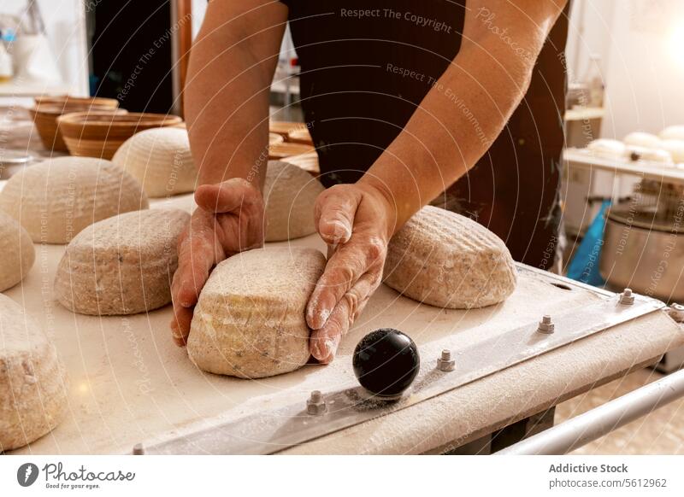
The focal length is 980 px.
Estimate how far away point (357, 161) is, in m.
1.613
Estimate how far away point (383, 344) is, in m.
1.115
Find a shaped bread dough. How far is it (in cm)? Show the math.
Position in the image: (256, 313)
Opposite edges: (209, 371), (307, 248)
Size in pixels = √((307 - 209)² + (371 - 248)²) = 157 px
Real size ≈ 19.1 cm
Depth = focal length × real size / size in pixels = 980 × 19.1 / 157 = 119.2 cm
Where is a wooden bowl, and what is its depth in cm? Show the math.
Position in the image: (107, 131)
Opposite edges: (62, 137), (181, 119)
Size in pixels = √((181 - 62)² + (137 - 119)²) = 120 px
Real size ≈ 22.2 cm
Depth = focal length × real size / size in pixels = 980 × 22.2 / 120 = 181.3 cm
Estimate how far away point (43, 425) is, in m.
1.094
